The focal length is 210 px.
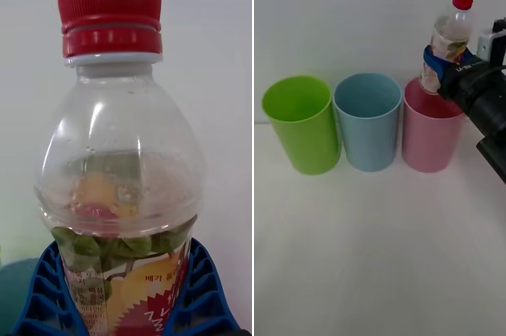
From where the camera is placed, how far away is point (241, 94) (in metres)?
0.26

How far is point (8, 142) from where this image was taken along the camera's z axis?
30.9 centimetres

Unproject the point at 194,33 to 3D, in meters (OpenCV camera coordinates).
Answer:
(0.092, -0.178, 0.266)

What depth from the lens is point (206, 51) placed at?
266 millimetres

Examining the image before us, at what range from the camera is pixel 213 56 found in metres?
0.27

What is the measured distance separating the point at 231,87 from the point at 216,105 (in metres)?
0.03

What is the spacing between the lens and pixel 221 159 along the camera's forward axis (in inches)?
10.42

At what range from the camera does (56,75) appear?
0.993 ft

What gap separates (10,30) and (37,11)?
1.93 inches

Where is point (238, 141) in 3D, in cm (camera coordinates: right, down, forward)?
(14.6, -3.6, 26.1)

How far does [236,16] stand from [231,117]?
130 mm

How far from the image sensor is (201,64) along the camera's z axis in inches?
10.49

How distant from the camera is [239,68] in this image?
260 mm

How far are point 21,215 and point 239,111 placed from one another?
347 millimetres

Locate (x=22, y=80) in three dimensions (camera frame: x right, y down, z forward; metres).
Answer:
(-0.152, -0.134, 0.307)

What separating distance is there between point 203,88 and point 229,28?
83 mm

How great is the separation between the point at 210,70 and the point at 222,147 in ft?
0.33

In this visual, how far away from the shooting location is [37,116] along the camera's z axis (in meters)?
0.31
